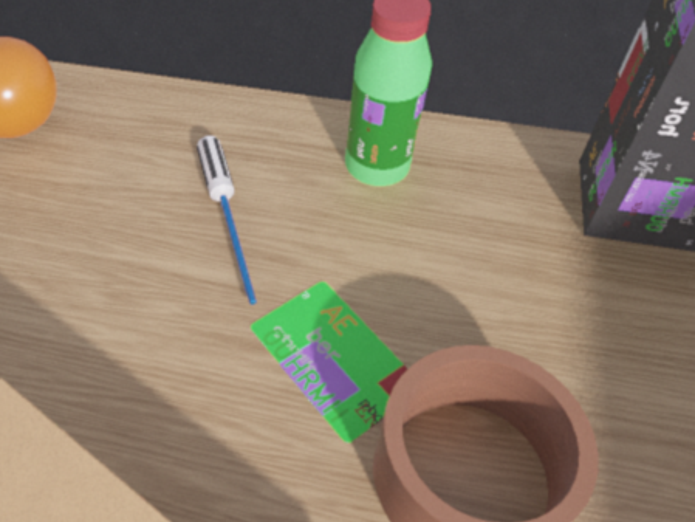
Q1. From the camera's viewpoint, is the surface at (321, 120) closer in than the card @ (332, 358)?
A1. Nope.

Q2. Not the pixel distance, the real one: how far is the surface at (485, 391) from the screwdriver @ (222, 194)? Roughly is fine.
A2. Around 20 centimeters.

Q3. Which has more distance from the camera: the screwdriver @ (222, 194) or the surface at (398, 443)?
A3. The screwdriver @ (222, 194).

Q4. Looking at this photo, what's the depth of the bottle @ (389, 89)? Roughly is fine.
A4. Around 44 centimeters.

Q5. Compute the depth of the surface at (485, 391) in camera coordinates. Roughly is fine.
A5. Around 40 centimeters.

